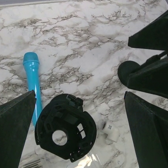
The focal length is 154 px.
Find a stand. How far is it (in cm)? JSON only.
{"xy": [77, 123], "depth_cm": 28.5}
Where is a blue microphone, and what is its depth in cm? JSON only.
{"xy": [33, 80], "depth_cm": 44.5}
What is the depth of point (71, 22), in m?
0.59
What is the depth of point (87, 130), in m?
0.28
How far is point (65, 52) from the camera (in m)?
0.54
